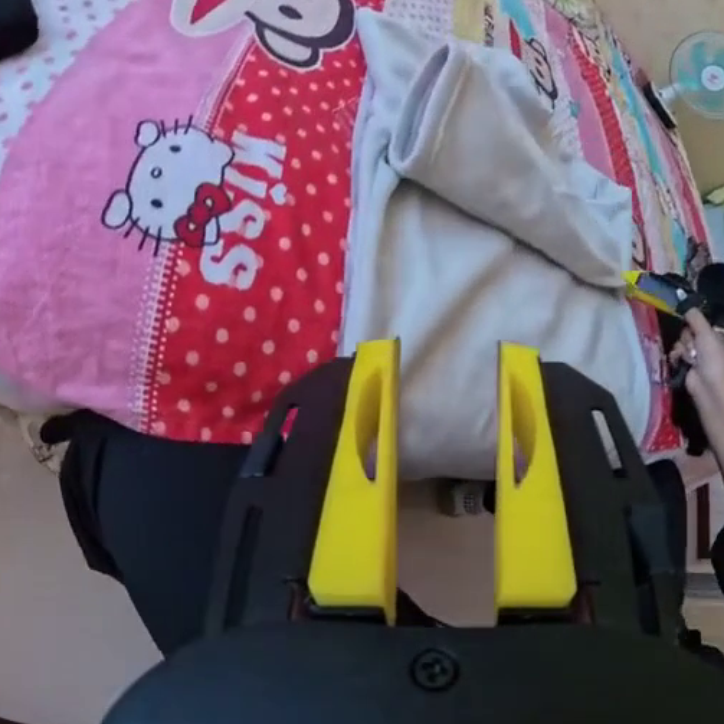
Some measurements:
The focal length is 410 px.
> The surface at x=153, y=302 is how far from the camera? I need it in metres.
It's 0.213m away.
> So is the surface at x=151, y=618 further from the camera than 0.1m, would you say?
yes
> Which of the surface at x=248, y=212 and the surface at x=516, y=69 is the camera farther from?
The surface at x=516, y=69 is the farther one.
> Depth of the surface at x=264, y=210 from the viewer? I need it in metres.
The surface at x=264, y=210 sits about 0.245m away.
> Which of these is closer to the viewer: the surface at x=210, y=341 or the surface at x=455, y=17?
Should be the surface at x=210, y=341.
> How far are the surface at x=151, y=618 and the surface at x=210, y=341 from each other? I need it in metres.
Estimated: 0.178m.
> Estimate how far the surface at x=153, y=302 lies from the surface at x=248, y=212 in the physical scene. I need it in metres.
Just about 0.078m.
